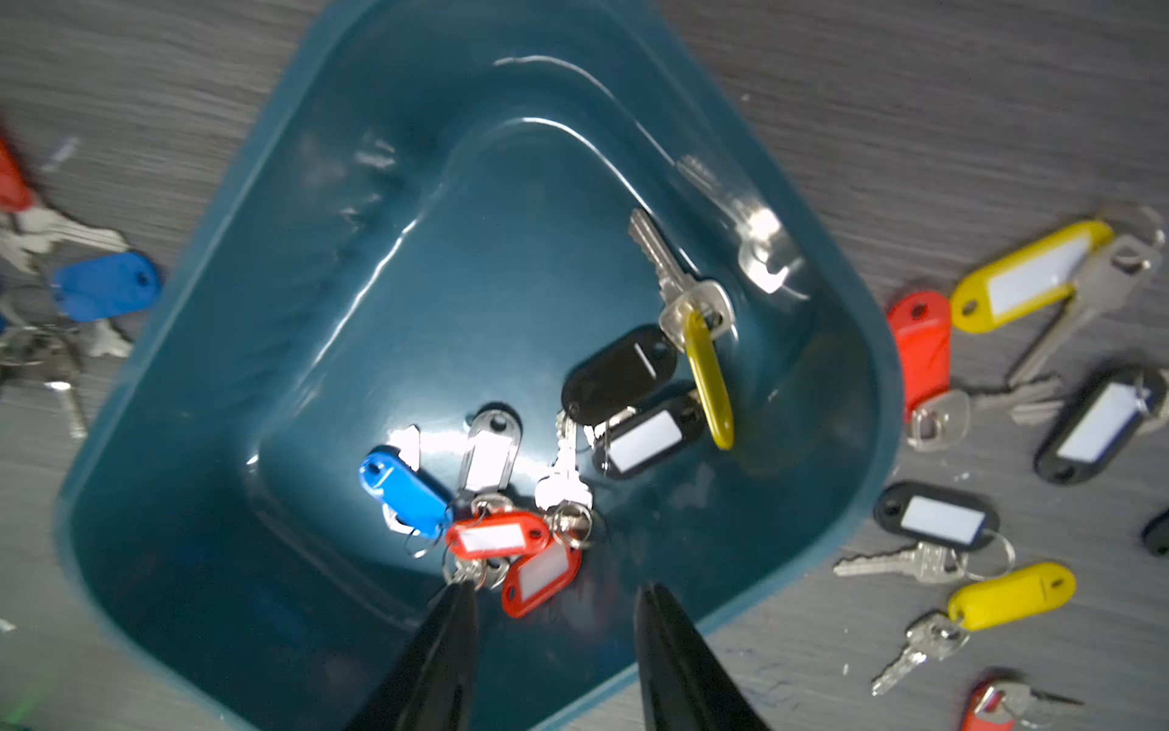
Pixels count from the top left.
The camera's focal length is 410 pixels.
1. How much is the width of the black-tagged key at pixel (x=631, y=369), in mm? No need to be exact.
About 24 mm across.
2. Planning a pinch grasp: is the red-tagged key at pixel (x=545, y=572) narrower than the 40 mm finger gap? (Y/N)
Y
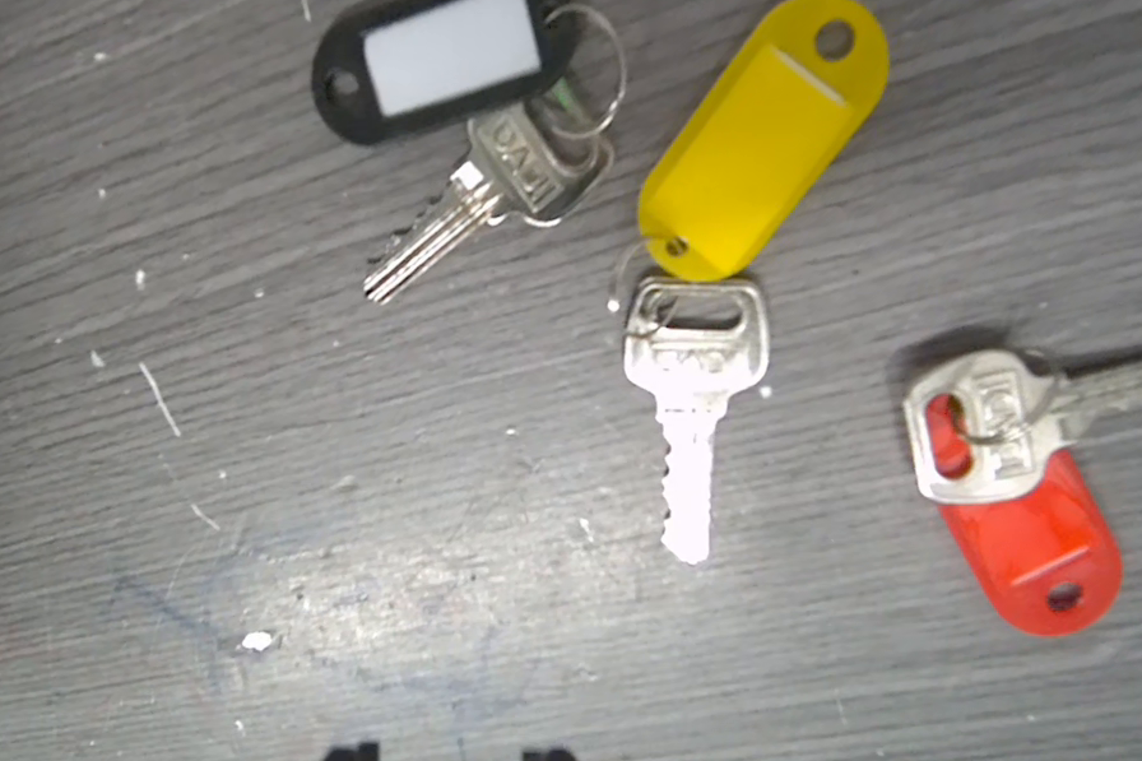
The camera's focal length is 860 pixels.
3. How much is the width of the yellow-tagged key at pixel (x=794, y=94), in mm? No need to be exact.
About 22 mm across.
